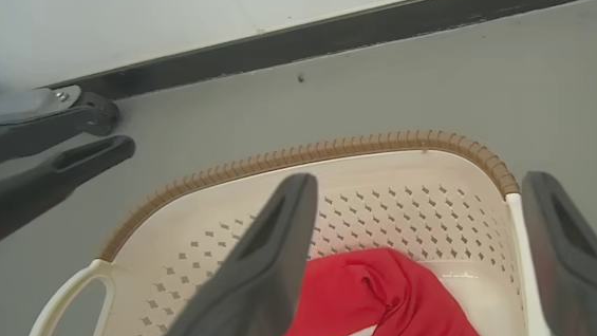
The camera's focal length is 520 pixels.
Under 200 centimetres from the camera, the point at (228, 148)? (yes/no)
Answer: Yes
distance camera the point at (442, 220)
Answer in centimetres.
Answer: 36.8 centimetres
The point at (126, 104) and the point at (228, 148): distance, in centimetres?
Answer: 23.3 centimetres
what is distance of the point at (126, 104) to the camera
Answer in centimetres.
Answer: 79.9 centimetres
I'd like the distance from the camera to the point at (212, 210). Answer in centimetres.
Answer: 41.2 centimetres
